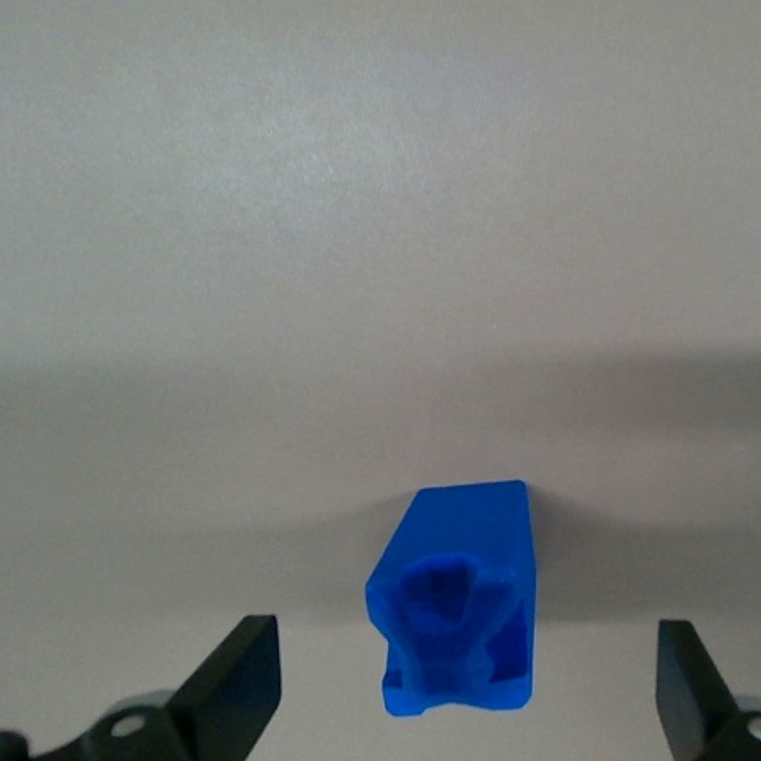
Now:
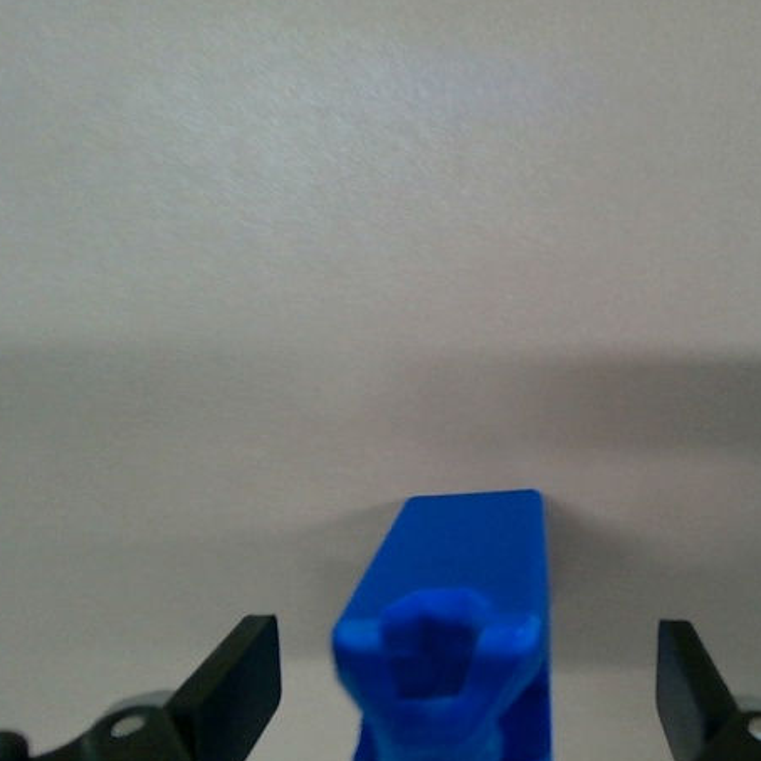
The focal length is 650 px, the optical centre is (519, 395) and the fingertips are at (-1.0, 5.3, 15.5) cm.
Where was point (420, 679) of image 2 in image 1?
[430, 616]
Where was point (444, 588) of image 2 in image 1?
[447, 554]
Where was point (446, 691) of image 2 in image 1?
[449, 622]
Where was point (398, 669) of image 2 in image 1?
[414, 610]
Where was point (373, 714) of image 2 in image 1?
[397, 642]
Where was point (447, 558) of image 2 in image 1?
[450, 532]
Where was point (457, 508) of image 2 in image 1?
[458, 496]
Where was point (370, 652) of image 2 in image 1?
[394, 598]
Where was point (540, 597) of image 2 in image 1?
[520, 558]
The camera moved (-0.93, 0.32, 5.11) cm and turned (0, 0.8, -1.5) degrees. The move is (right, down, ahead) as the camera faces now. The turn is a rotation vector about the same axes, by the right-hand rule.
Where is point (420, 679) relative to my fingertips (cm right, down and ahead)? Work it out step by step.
In image 1: (430, 616)
Lens distortion: small
Without the rotation = (430, 616) rotated by (0, -0.8, 1.5) degrees = (415, 614)
Parallax in y = 614 - 679 = -65 px
Pixels from centre = 614 - 395 = 219 px
Depth = (focal length · move down - pixels from centre · move ahead) / parallax = (650 · 0.32 - 219 · 5.11) / (-65) = (208 - 1119.09) / (-65) = -911.09 / (-65) = 14.0 cm
Right of the camera = (x - centre x) · depth / focal length = (420 - 519) · 14.0 / 650 = -2.1 cm
Down from the camera = (y - centre y) · depth / focal length = (679 - 395) · 14.0 / 650 = 6.1 cm
From the fingertips = (right, down, depth) - fingertips = (-2.1, 6.1, 14.0) - (-1.0, 5.3, 15.5) = (-1.1, 0.8, -1.5) cm
Between the fingers? yes
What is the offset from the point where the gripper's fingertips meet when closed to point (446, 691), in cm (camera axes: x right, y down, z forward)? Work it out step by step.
In image 1: (449, 622)
Lens distortion: small
Without the rotation = (449, 622) rotated by (0, -0.8, 1.5) degrees = (434, 620)
Parallax in y = 620 - 691 = -71 px
Pixels from centre = 620 - 395 = 225 px
Depth = (focal length · move down - pixels from centre · move ahead) / parallax = (650 · 0.32 - 225 · 5.11) / (-71) = (208 - 1149.75) / (-71) = -941.75 / (-71) = 13.3 cm
Right of the camera = (x - centre x) · depth / focal length = (446 - 519) · 13.3 / 650 = -1.5 cm
Down from the camera = (y - centre y) · depth / focal length = (691 - 395) · 13.3 / 650 = 6.1 cm
From the fingertips = (right, down, depth) - fingertips = (-1.5, 6.1, 13.3) - (-1.0, 5.3, 15.5) = (-0.5, 0.8, -2.2) cm
Between the fingers? yes
